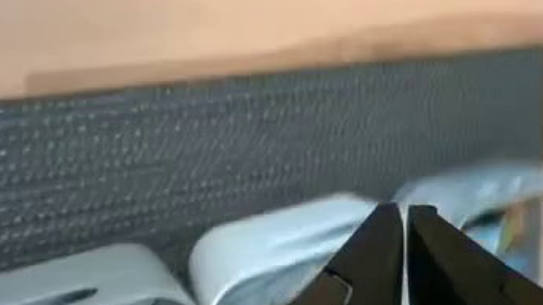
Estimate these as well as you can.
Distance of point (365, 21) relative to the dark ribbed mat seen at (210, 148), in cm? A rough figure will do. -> 13 cm
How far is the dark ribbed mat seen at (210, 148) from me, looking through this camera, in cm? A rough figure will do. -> 31 cm
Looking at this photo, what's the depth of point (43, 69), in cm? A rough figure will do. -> 28 cm
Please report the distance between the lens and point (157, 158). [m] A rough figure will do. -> 0.30 m
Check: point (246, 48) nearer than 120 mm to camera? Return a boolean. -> False
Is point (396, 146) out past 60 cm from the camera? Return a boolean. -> False
